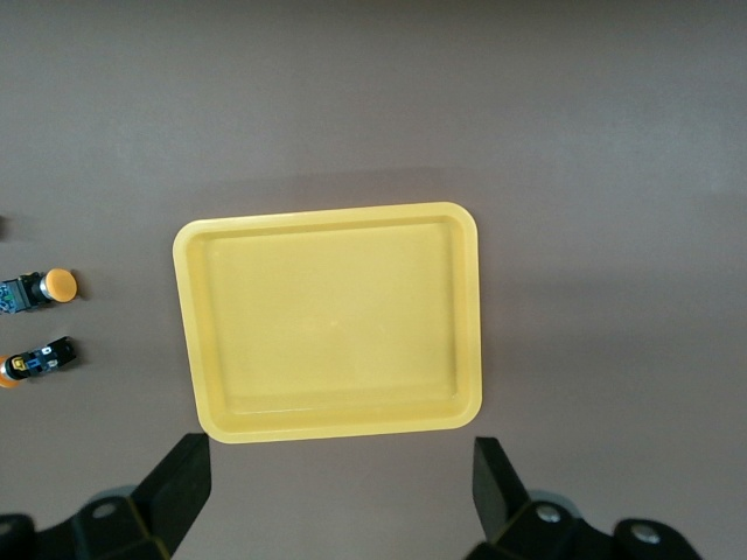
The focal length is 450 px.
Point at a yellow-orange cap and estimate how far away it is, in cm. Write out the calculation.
Pixel: (61, 285)
Endpoints: (60, 268), (60, 301)
Size in the image = 301 - 268 = 33 px
True size ≈ 3.7 cm
Depth = focal length * true size / size in the image = 450 * 3.7 / 33 = 50.5 cm
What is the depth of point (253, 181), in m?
0.505
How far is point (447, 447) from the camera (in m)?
0.562
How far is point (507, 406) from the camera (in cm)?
55.3
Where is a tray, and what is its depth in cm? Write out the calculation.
Pixel: (333, 320)
Endpoints: (186, 334), (478, 312)
Size in the image = sqrt((478 - 186)^2 + (334 - 312)^2) = 293 px
True size ≈ 32.8 cm
Depth = focal length * true size / size in the image = 450 * 32.8 / 293 = 50.4 cm
